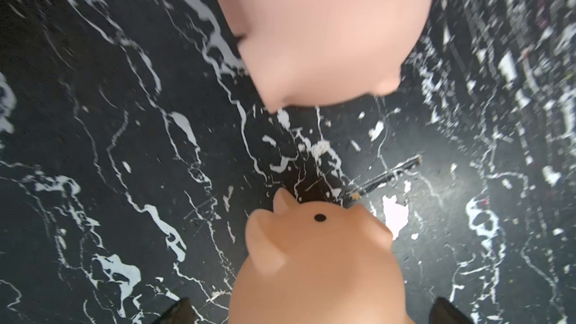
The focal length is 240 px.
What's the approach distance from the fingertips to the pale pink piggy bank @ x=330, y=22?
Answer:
~4.4 centimeters
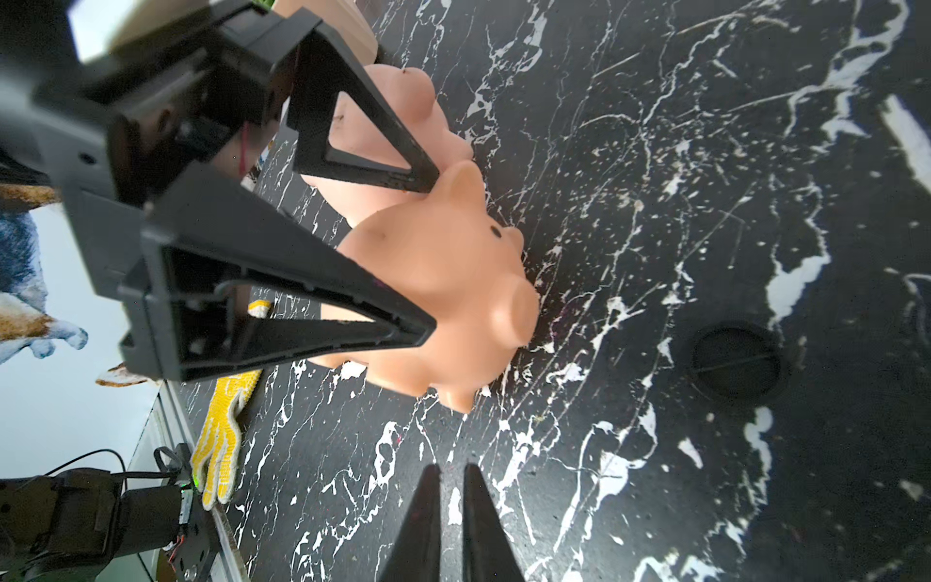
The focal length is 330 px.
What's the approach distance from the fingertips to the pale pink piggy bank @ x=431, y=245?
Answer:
~6.7 centimeters
